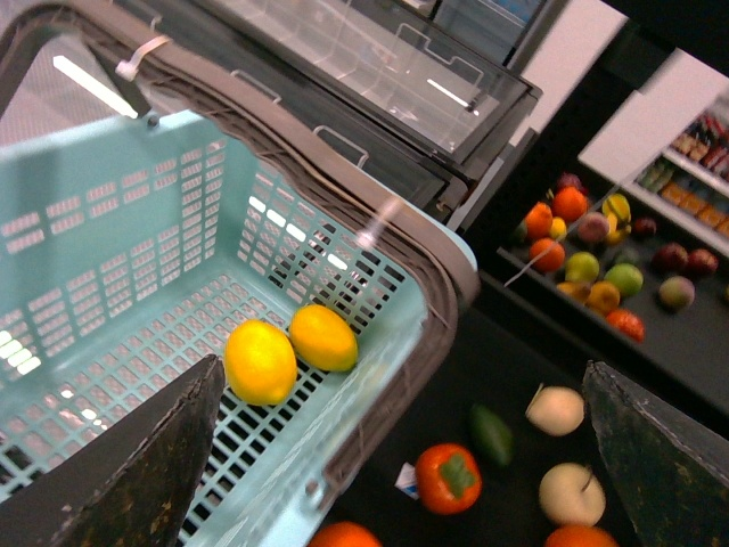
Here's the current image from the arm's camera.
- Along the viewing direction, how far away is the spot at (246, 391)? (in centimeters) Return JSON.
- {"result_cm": 42.4}
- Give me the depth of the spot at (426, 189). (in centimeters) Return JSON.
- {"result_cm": 83.0}
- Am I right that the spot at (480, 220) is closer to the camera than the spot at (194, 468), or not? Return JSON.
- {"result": false}
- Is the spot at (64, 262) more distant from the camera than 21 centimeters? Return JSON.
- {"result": true}
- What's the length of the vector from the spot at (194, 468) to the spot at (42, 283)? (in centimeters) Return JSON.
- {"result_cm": 33.4}
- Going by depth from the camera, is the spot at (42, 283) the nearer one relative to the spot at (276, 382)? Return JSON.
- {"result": true}
